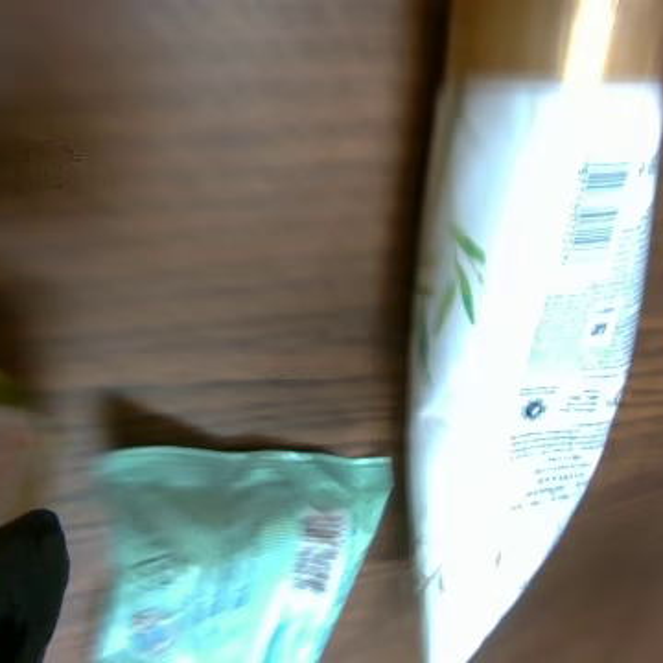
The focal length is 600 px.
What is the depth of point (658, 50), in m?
0.118
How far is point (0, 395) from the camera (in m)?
0.127
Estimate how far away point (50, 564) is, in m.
0.092
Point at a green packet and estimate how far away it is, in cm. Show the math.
Position in the image: (244, 527)
Endpoints: (115, 555), (363, 555)
Size in the image = 363 − 115 = 248 px
Physical size ≈ 6.9 cm
Distance = focal length × physical size ÷ size in the image = 600 × 6.9 ÷ 248 = 16.7 cm
